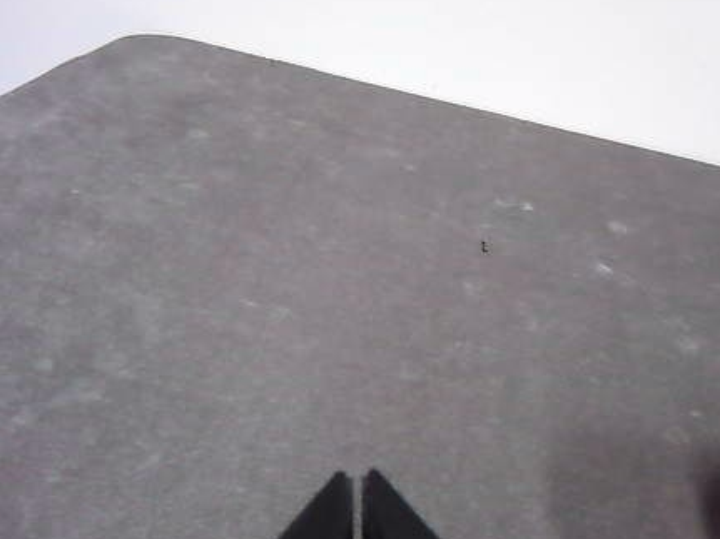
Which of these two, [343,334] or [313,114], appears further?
[313,114]

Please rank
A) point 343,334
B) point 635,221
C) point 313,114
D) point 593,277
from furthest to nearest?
point 313,114 > point 635,221 > point 593,277 > point 343,334

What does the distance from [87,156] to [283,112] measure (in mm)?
187

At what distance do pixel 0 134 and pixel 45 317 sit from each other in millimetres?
207

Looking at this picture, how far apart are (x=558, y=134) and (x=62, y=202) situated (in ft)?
1.532

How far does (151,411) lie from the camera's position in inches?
11.94

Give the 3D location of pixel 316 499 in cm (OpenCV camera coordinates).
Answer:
(-0.6, 3.4, 11.1)

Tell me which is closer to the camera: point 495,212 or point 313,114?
point 495,212

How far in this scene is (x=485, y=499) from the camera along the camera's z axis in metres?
0.295

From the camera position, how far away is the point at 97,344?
0.333 metres

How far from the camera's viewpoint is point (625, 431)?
1.148ft

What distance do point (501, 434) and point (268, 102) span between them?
404 mm

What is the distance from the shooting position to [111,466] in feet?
0.902

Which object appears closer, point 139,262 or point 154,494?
point 154,494

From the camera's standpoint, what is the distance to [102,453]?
28.0 cm

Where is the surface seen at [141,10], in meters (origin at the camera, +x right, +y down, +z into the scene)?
(-0.210, -0.249, 0.749)

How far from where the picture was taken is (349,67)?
74.3 cm

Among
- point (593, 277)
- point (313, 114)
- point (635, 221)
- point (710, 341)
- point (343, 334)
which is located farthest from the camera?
point (313, 114)

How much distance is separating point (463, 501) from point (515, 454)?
41 mm

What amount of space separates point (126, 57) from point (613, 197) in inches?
17.02

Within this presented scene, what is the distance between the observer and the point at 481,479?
305mm

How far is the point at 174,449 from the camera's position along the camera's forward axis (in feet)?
0.946

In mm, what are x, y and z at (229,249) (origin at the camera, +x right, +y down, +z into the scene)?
(-73, -11, 425)
